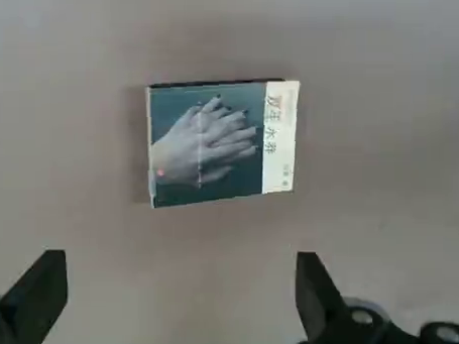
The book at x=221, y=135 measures 21 centimeters across.
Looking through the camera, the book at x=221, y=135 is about 53 centimeters away.
